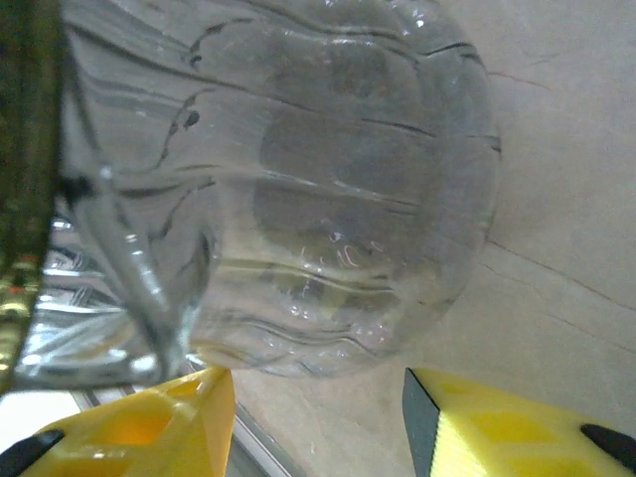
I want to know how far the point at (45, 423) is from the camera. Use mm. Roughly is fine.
approx. 260 mm

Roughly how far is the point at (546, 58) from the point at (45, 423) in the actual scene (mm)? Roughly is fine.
approx. 334 mm

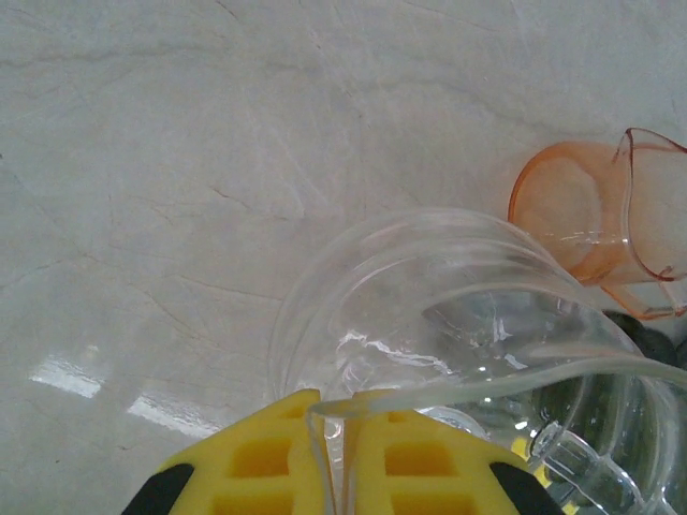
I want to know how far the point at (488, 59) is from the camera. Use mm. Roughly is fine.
approx. 287 mm

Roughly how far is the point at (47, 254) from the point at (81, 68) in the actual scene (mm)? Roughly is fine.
approx. 100 mm

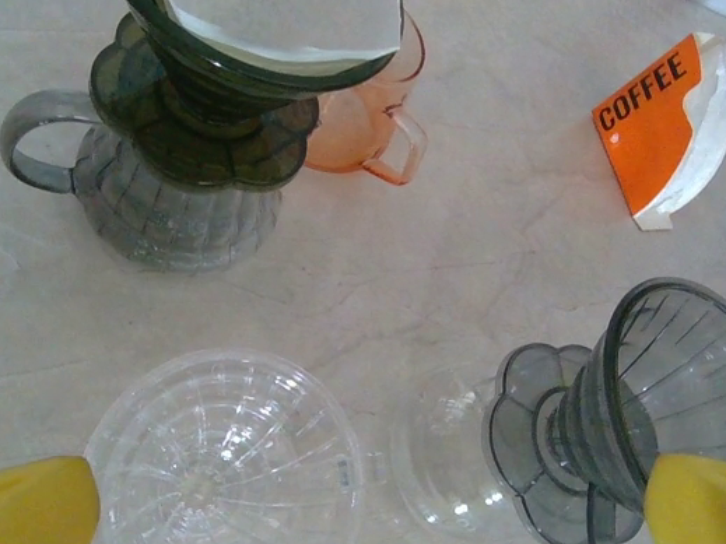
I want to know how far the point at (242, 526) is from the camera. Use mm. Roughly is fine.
approx. 272 mm

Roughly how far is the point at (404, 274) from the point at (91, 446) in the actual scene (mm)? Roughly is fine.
approx. 210 mm

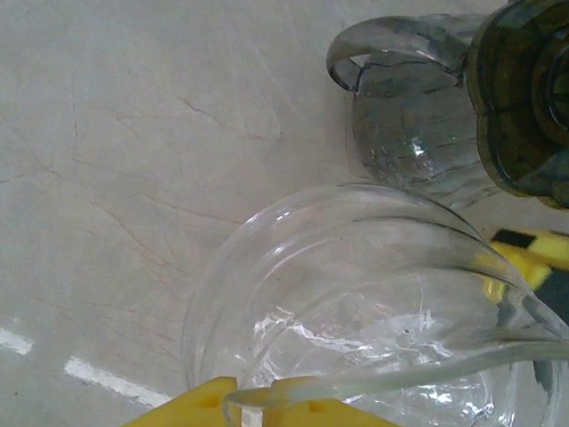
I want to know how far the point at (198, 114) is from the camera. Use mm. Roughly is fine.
approx. 238 mm

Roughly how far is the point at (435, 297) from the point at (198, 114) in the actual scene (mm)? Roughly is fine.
approx. 171 mm

